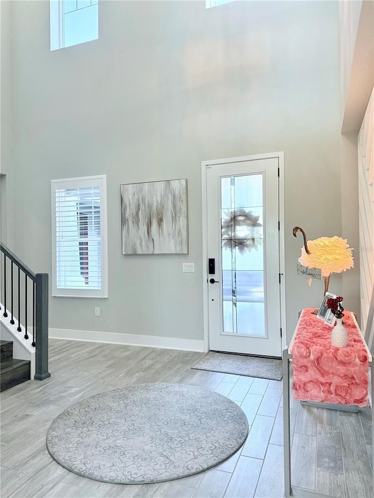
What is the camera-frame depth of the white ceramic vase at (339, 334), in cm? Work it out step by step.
Edge pixels: (339, 318), (339, 347)
Physical size parallel to the image plane ≈ 15.3 cm
Size in pixels = 347 - 318 = 29 px
Focal length ≈ 340 px
Distance from the camera = focal length × physical size / size in pixels = 340 × 15.3 / 29 = 179.4 cm
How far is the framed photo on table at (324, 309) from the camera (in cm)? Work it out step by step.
Edge pixels: (335, 294), (324, 322)
Physical size parallel to the image plane ≈ 19.7 cm
Size in pixels = √((335 - 324)² + (322 - 294)²) = 30 px
Distance from the camera = focal length × physical size / size in pixels = 340 × 19.7 / 30 = 223.3 cm
